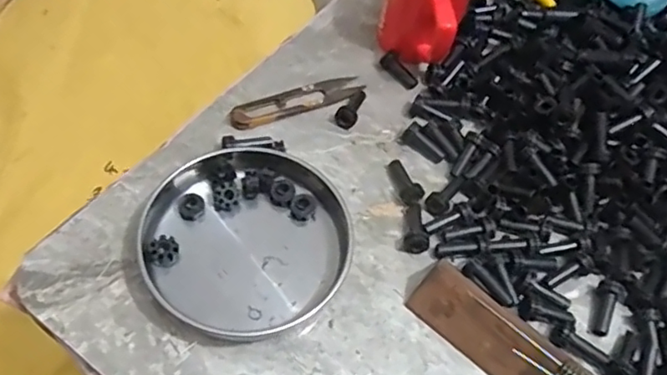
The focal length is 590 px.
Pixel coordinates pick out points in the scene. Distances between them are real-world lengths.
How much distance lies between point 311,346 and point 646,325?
23.5 cm

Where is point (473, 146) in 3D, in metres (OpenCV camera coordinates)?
(0.113, -0.033, 0.477)

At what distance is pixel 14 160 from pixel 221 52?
0.350 meters

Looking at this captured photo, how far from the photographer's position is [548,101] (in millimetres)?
490

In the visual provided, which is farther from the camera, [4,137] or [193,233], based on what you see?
[4,137]

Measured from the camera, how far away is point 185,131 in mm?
486

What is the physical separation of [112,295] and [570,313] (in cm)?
31.6

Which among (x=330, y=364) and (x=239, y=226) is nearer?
(x=330, y=364)

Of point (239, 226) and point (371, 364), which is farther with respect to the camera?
point (239, 226)

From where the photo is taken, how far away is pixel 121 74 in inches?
36.68

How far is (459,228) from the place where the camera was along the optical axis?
444mm

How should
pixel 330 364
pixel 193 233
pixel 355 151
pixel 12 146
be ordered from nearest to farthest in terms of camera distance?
pixel 330 364 < pixel 193 233 < pixel 355 151 < pixel 12 146

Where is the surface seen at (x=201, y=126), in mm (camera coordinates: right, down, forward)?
(-108, -50, 486)

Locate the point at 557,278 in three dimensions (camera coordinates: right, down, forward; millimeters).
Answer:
(164, 66, 431)

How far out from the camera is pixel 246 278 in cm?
41.8

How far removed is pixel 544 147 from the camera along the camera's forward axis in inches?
18.33

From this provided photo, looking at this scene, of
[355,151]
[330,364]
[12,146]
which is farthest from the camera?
[12,146]

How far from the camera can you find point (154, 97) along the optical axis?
93.0cm

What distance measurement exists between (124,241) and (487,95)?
1.050 ft

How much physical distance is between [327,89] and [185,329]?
0.783ft

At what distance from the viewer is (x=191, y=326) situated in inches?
15.45

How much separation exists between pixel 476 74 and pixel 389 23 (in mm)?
90

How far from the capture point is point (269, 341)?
0.394 metres
